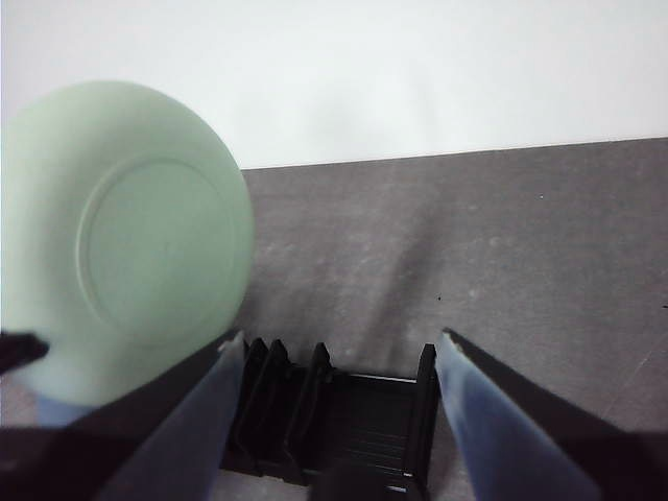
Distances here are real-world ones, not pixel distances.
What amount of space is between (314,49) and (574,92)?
1.200ft

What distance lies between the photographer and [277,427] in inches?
18.57

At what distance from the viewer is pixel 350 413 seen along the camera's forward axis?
0.479 m

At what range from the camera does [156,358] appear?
26.9cm

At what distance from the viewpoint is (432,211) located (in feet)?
2.180

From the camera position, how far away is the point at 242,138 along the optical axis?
2.775 ft

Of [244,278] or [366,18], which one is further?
[366,18]

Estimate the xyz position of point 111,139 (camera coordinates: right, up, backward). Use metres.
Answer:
(-0.118, 0.056, -0.242)

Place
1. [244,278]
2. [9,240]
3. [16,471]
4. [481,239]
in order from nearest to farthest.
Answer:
[16,471]
[9,240]
[244,278]
[481,239]

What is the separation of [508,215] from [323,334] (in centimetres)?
28.6

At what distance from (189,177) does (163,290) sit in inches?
2.69

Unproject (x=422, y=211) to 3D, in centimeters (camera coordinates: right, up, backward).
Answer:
(11.4, 5.4, -67.1)

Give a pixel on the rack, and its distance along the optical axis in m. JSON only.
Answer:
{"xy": [365, 419], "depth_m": 0.471}

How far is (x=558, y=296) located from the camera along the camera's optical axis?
1.677 feet

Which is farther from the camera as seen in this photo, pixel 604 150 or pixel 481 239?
pixel 604 150

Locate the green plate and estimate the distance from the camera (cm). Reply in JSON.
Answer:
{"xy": [126, 240], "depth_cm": 25.3}

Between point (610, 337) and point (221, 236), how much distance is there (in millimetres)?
387

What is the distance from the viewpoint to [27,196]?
0.710ft

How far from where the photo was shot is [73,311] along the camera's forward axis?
234 mm
